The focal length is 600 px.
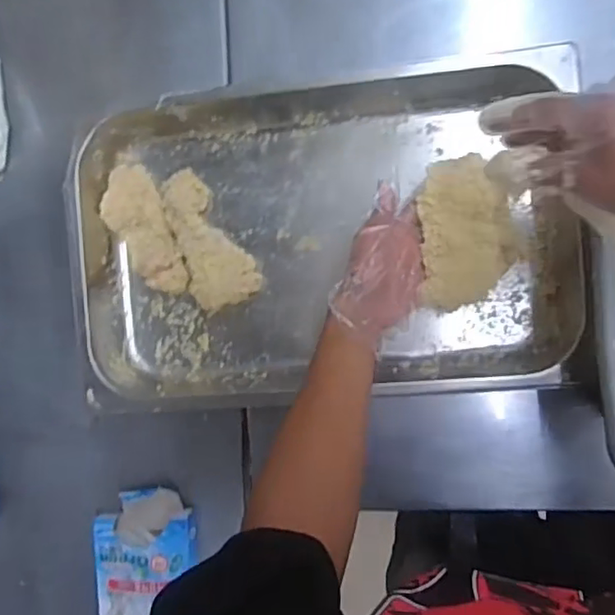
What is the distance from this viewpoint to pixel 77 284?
63.3 cm

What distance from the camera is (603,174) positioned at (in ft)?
1.172

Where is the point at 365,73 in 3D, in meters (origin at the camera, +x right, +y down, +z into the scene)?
(0.058, -0.234, 0.595)

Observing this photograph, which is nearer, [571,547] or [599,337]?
[599,337]

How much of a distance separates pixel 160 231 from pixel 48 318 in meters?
0.193

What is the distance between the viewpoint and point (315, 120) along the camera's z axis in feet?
2.133

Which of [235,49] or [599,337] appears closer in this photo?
[599,337]

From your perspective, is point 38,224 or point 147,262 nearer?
point 147,262

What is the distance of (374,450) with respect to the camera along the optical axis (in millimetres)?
735

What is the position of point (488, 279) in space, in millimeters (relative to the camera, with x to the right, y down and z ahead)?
(177, -28, 583)

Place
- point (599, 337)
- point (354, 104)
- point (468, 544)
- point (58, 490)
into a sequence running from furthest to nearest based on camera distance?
point (58, 490) > point (354, 104) > point (468, 544) > point (599, 337)

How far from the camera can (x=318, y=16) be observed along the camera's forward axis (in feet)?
2.163

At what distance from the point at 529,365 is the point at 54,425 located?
548 millimetres

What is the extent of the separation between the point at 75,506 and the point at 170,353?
0.225 m

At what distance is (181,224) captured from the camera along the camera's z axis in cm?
64.7

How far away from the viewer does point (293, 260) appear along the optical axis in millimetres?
659

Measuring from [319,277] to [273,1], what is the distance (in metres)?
0.317

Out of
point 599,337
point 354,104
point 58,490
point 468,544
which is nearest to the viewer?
point 599,337

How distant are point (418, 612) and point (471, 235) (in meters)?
0.348

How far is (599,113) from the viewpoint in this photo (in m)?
0.370

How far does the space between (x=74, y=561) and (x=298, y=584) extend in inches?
16.81

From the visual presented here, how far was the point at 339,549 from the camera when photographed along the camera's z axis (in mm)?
445

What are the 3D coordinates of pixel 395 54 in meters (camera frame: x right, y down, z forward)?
(0.097, -0.276, 0.651)
